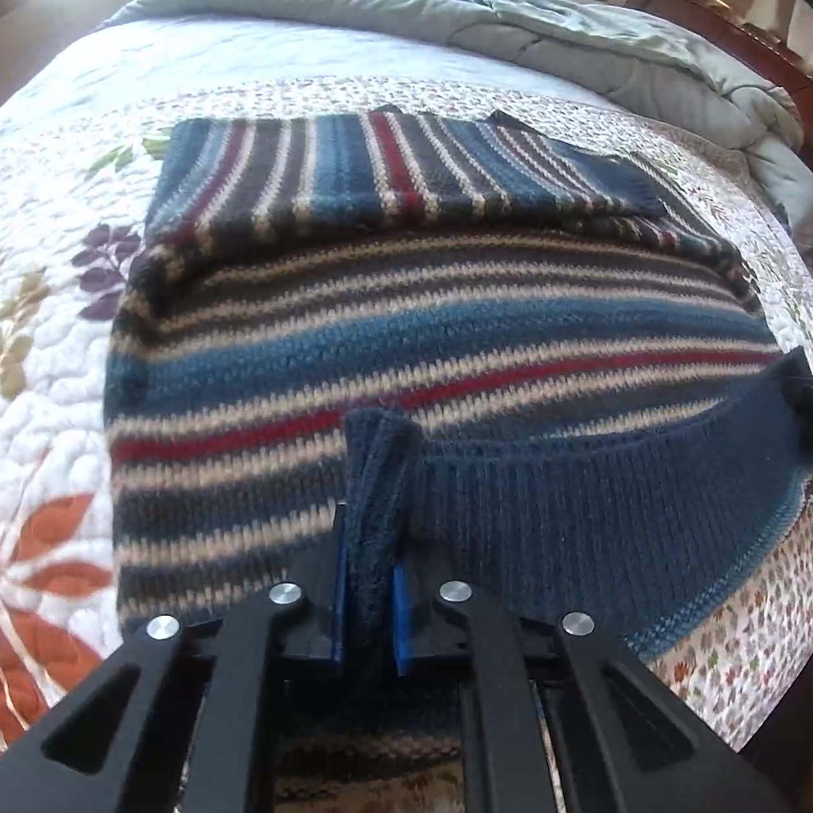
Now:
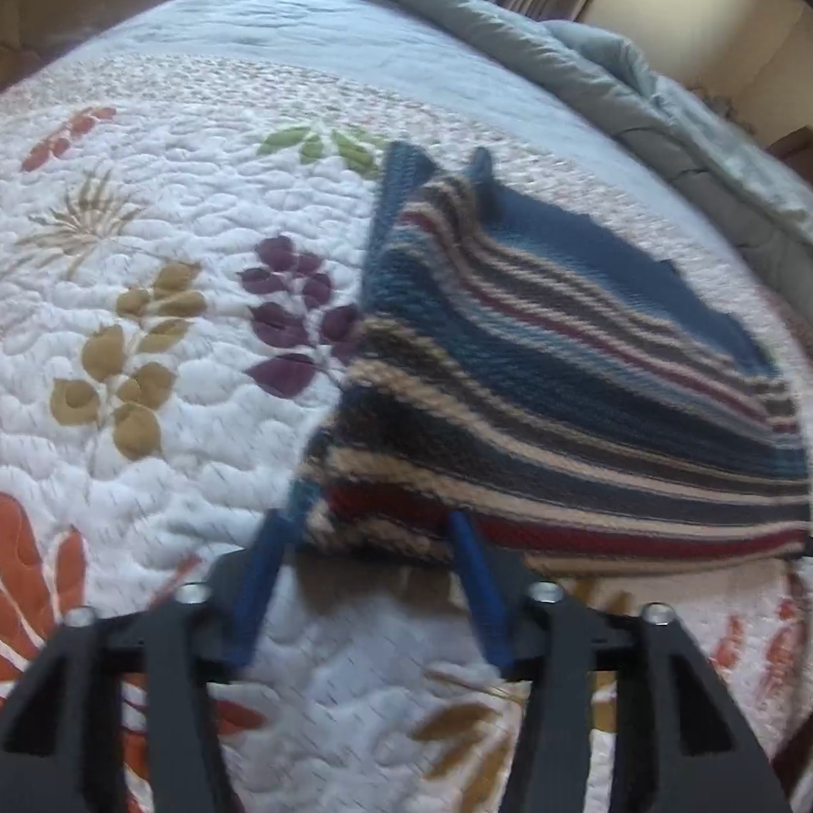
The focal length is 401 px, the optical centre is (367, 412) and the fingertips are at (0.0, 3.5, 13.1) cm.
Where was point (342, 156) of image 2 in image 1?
[149, 153]
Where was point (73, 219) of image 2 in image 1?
out of view
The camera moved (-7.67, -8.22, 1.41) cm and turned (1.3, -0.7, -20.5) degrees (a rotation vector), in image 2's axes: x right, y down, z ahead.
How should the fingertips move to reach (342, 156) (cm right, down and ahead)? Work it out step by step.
In image 1: (149, 153)
Lens distortion: too large to triangulate
Estimated depth ≈ 24.7 cm
Right of the camera ≈ -1.8 cm
Down from the camera ≈ -18.5 cm
From the fingertips = (right, down, depth) − fingertips = (-1.8, -18.5, 24.7) − (0.0, 3.5, 13.1) = (-1.8, -22.0, 11.6) cm
Between the fingers? no
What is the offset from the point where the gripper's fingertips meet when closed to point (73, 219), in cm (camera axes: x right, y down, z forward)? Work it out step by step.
In image 1: out of view, so can't triangulate
Estimated depth ≈ 16.5 cm
Right of the camera ≈ -17.1 cm
Down from the camera ≈ -11.2 cm
From the fingertips = (right, down, depth) − fingertips = (-17.1, -11.2, 16.5) − (0.0, 3.5, 13.1) = (-17.1, -14.7, 3.4) cm
Between the fingers? no
